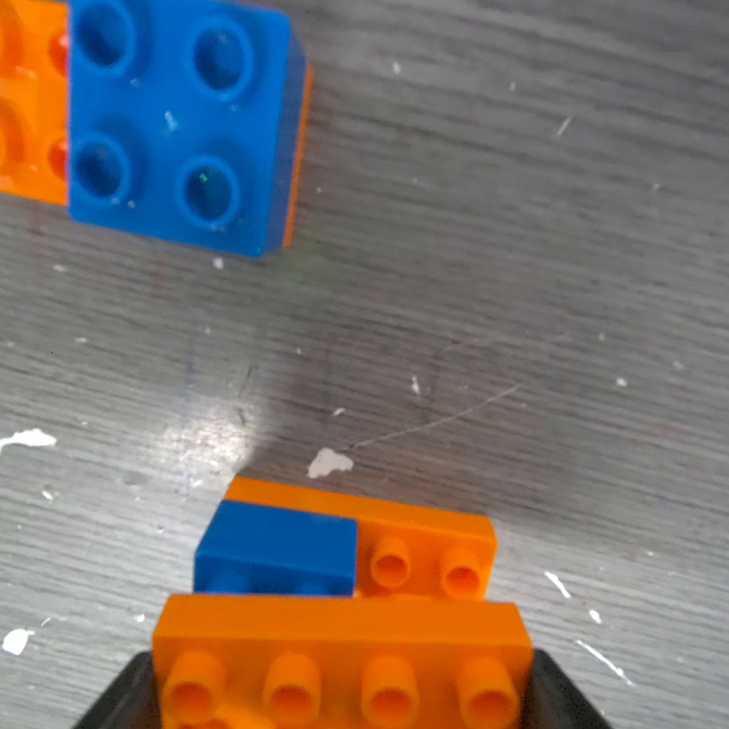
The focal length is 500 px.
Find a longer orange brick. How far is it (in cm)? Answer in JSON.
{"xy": [313, 691], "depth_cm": 7.8}
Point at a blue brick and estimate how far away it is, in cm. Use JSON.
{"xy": [188, 68], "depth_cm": 6.9}
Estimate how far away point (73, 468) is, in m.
0.12
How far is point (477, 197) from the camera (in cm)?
10.0
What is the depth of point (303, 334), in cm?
11.1
